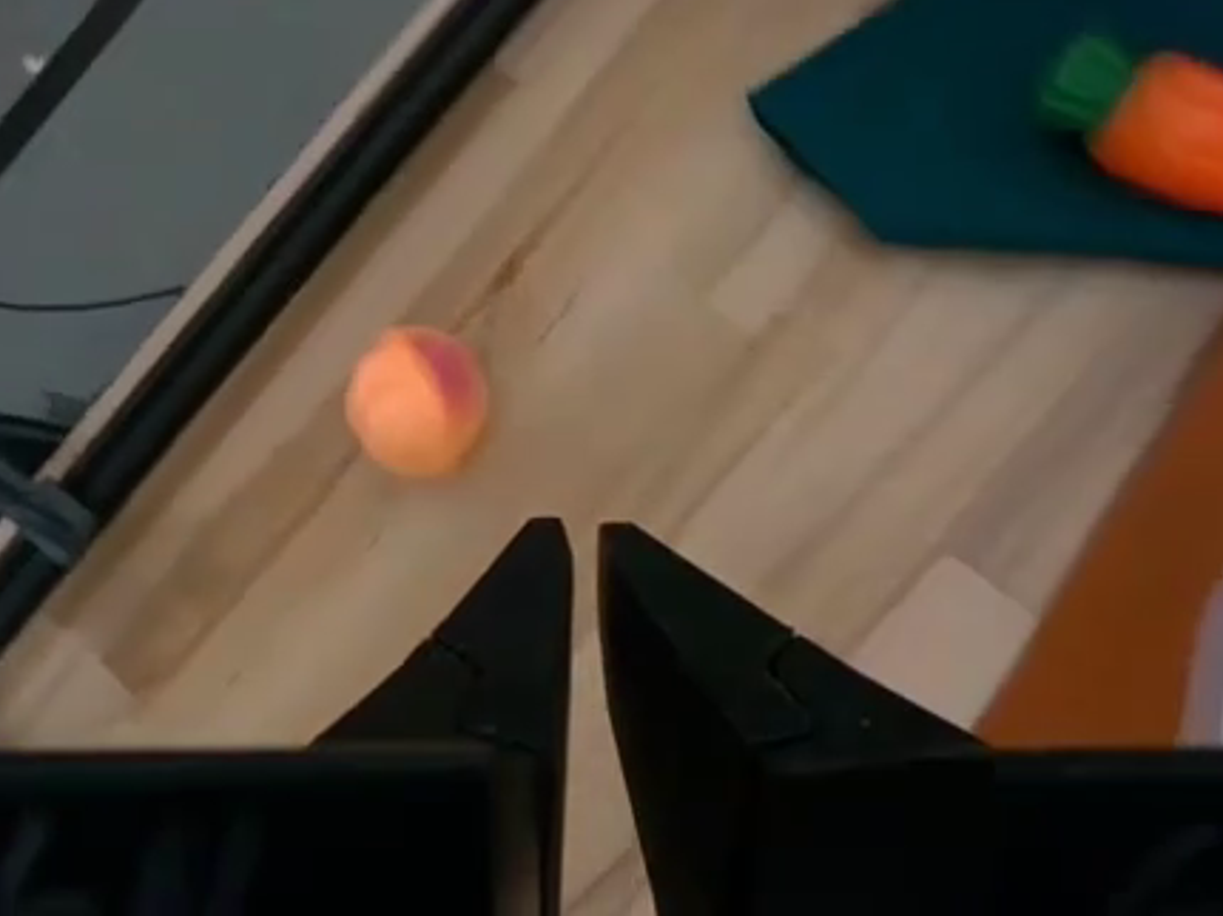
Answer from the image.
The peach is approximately 5cm in width.
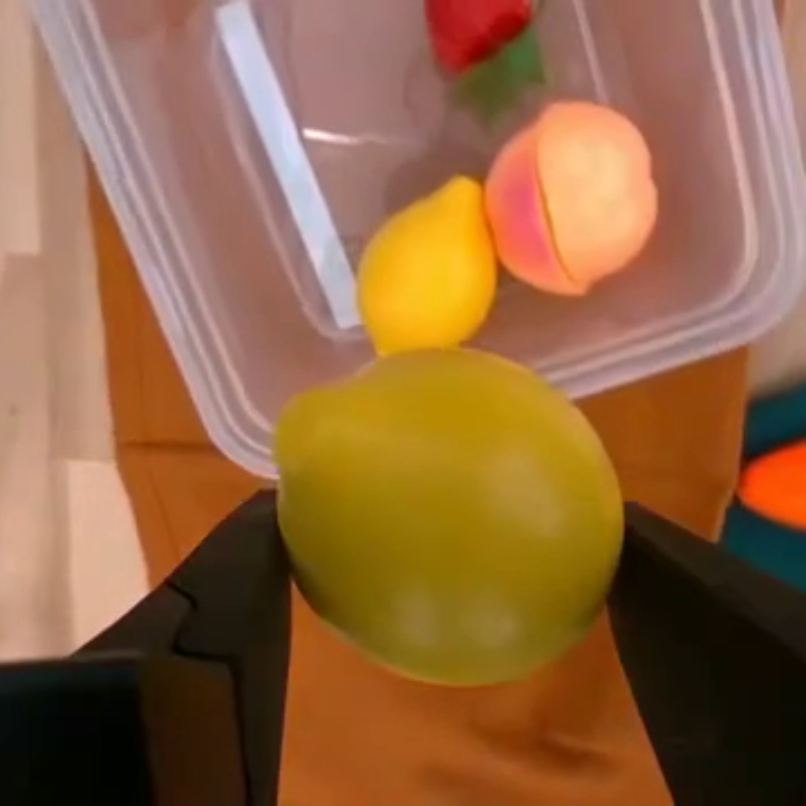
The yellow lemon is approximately 4cm in width.
